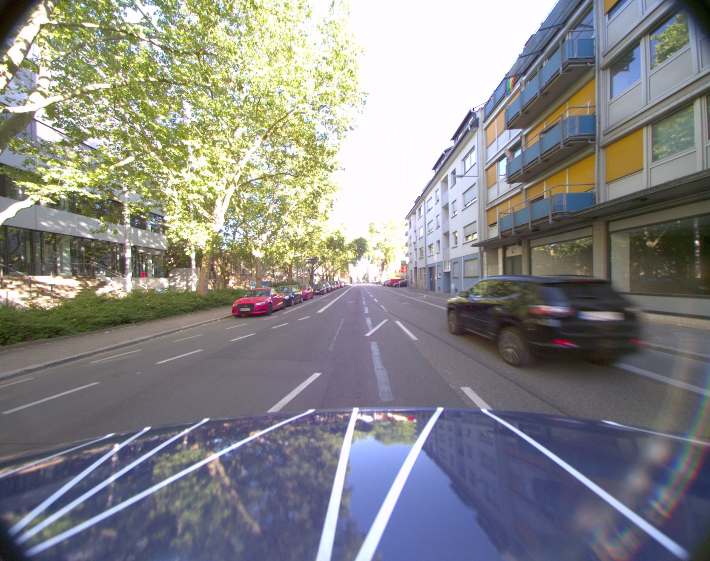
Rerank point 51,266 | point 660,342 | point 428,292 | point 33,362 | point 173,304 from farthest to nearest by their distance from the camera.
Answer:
point 428,292
point 51,266
point 173,304
point 33,362
point 660,342

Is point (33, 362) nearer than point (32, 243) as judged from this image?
Yes

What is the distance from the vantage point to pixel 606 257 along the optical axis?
28.9 ft

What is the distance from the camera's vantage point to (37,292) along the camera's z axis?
40.9 feet

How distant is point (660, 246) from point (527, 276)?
685 cm

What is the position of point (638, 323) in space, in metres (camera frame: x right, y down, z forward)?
(3.14, 0.44, 2.78)

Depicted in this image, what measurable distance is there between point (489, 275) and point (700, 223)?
10.3m

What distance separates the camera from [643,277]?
12.7 m

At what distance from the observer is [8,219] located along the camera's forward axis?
21.6ft

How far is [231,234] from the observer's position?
129 feet

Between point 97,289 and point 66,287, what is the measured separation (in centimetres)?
140

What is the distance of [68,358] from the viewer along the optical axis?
610 cm

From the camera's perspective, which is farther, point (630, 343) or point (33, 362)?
point (33, 362)

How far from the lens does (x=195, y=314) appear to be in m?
13.0

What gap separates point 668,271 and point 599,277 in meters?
7.97

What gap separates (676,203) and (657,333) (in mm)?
7197

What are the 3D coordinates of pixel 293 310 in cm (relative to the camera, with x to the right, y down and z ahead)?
(-386, 168, 1539)

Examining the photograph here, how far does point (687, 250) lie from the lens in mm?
12710

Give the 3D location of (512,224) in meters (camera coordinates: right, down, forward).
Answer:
(7.42, -2.78, 11.84)

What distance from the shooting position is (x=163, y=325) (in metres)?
10.5

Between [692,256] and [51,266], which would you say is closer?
[692,256]

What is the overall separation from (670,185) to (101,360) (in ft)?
52.2

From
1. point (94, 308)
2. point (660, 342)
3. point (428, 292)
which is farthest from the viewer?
point (428, 292)
